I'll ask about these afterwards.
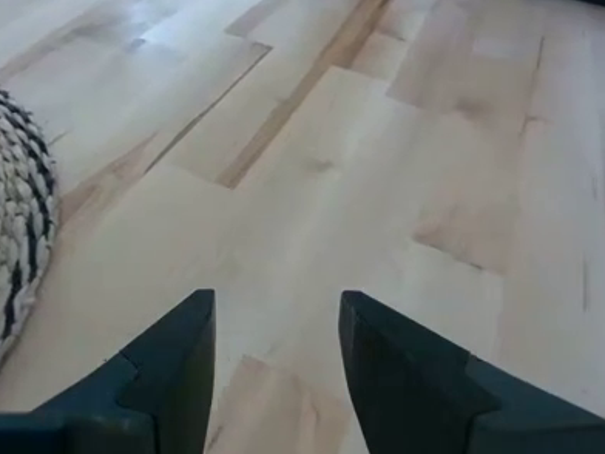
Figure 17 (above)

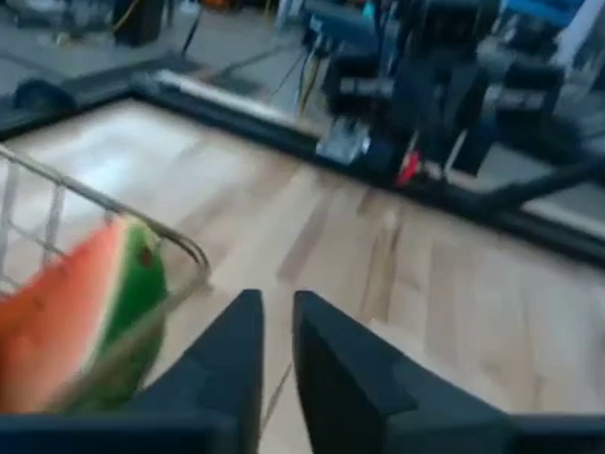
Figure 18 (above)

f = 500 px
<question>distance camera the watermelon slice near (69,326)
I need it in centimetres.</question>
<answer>approximately 16.4 centimetres</answer>
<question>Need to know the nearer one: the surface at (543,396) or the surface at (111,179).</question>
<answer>the surface at (543,396)</answer>
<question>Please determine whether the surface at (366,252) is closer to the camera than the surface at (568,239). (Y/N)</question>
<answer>Y</answer>
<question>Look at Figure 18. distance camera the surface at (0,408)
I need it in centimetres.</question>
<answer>approximately 16.6 centimetres</answer>
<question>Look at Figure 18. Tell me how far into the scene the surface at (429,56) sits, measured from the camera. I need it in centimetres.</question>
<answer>approximately 46.8 centimetres</answer>
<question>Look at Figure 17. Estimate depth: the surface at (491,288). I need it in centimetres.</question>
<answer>approximately 23.1 centimetres</answer>
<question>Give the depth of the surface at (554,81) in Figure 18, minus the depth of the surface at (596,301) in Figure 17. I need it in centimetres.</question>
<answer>23.3 centimetres</answer>
